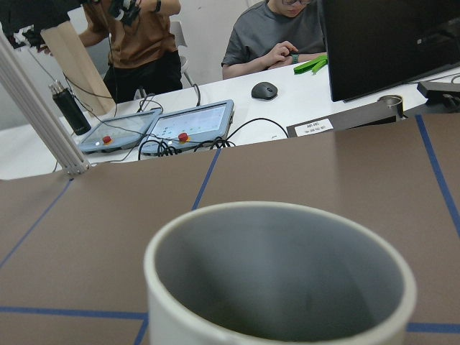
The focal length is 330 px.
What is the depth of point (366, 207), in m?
0.49
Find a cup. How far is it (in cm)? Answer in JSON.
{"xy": [245, 272], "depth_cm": 15.4}
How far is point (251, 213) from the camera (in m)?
0.15
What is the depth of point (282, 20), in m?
1.40
